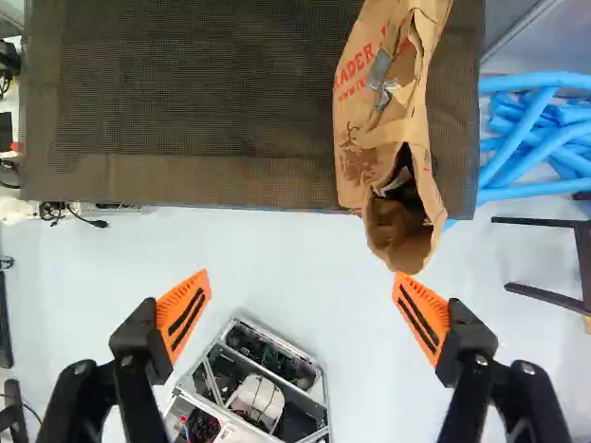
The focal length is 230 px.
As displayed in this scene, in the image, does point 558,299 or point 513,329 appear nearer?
point 558,299

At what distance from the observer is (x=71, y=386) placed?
92 millimetres

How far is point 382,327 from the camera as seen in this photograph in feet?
3.77

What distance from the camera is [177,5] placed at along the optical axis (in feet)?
1.72

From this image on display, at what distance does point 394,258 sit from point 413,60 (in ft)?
0.65

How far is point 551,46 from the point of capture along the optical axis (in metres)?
0.76

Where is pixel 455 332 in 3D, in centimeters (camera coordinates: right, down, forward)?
(8.2, 5.7, 11.1)

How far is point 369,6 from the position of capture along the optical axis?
0.34 metres

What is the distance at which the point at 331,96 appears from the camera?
50.6 centimetres

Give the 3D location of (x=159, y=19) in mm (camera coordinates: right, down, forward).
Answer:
(-310, -462, 527)

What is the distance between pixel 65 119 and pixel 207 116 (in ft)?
1.16

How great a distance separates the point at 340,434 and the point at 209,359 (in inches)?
38.04

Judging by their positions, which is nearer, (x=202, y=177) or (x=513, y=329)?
(x=202, y=177)

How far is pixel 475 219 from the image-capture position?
1095mm

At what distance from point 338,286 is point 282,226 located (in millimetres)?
425

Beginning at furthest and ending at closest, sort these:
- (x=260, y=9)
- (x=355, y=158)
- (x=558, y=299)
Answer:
(x=558, y=299)
(x=260, y=9)
(x=355, y=158)

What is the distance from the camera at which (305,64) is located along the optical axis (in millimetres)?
507

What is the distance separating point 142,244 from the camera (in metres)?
1.24

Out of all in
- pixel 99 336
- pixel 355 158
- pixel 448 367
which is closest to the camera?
pixel 448 367

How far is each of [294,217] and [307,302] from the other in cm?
44.9

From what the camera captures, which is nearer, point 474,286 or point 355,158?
point 355,158

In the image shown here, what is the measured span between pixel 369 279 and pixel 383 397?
0.65m

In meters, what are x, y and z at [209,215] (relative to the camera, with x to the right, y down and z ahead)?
(-0.453, -0.029, 1.211)
